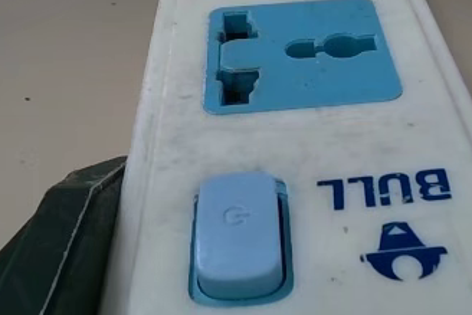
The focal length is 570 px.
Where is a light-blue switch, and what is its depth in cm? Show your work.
Location: (238, 255)
Opposite edges: (194, 236), (281, 236)
Size in pixels = 281 - 194 = 87 px
Real size ≈ 1.0 cm
Distance = focal length * real size / size in pixels = 570 * 1.0 / 87 = 6.6 cm
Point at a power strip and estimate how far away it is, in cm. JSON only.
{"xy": [328, 261], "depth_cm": 6.8}
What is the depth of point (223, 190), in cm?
7.3
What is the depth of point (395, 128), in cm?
8.3
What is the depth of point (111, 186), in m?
0.08
